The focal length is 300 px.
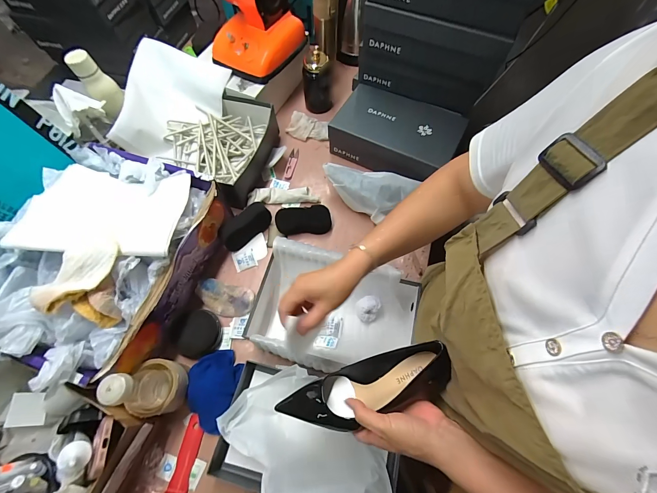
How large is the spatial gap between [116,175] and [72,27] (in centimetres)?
48.5

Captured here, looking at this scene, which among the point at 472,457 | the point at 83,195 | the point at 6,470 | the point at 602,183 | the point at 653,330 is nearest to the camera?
the point at 653,330

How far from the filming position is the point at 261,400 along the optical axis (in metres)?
0.54

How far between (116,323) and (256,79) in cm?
61.7

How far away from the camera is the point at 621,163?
19.4 centimetres

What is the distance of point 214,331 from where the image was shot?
1.951ft

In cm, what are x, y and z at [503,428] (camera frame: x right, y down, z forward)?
(14.5, 15.1, 24.9)

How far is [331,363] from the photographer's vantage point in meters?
0.51

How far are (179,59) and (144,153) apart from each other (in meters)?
0.26

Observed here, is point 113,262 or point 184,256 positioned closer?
point 113,262

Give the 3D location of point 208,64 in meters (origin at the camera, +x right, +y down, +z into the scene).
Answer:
(-0.310, -0.471, 0.777)

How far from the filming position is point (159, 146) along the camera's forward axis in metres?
0.74

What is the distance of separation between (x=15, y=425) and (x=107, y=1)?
0.88 meters

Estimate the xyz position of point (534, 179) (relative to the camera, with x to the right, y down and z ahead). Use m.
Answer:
(0.162, -0.052, 0.236)

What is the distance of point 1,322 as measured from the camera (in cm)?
43.2

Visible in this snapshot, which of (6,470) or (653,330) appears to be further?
(6,470)

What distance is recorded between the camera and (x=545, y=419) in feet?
0.71

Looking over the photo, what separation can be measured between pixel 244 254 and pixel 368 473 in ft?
1.55

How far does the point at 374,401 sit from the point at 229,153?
662mm

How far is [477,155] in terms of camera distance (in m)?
0.34

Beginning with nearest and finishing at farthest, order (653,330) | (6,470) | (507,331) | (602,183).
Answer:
(653,330) → (602,183) → (507,331) → (6,470)

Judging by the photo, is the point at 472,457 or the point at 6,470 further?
the point at 6,470

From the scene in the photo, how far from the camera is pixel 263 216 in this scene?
686mm
